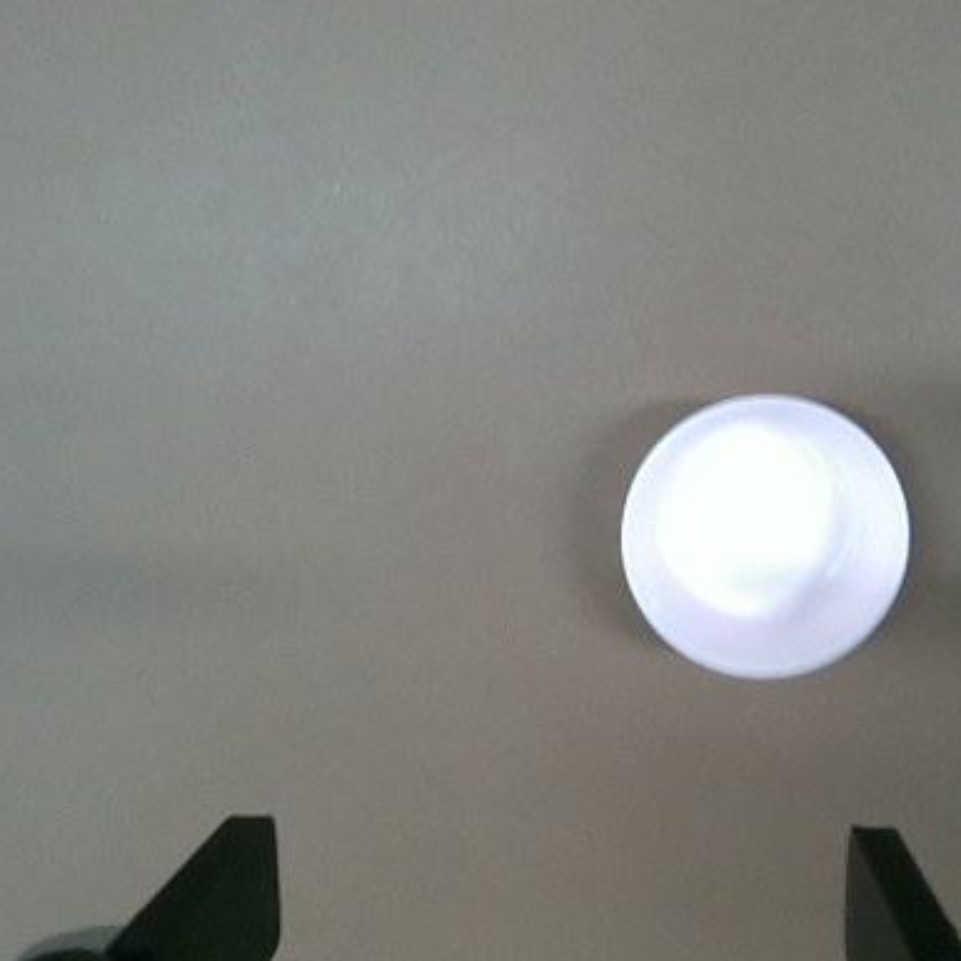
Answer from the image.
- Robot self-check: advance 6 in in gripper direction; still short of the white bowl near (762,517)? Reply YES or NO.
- YES
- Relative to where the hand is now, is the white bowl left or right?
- right
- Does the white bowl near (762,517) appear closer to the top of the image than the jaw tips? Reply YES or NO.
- YES
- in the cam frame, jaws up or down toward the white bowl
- up
